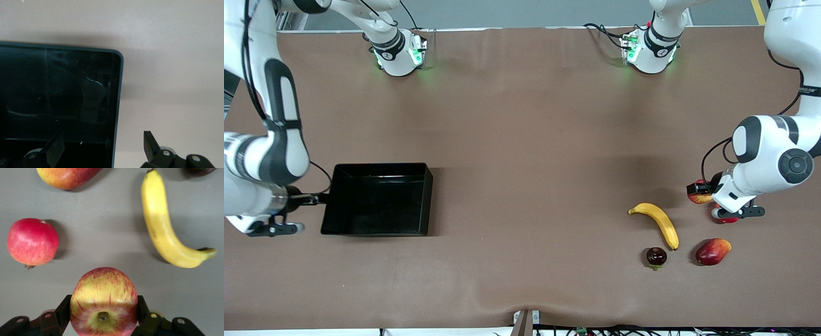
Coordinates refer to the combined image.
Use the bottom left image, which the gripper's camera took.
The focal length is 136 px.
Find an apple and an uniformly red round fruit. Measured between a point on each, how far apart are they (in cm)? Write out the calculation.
Apple: at (103, 302), depth ≈ 12.1 cm
Uniformly red round fruit: at (33, 241), depth ≈ 19.8 cm
Difference in the image plane ≈ 12.5 cm
Depth difference = 19.8 - 12.1 = 7.7 cm
Total distance = sqrt(difference in the image plane^2 + depth difference^2) = sqrt(12.5^2 + 7.7^2) = 14.7 cm
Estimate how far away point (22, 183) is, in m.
0.24
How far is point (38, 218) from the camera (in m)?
0.26
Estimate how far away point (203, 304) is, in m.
0.30
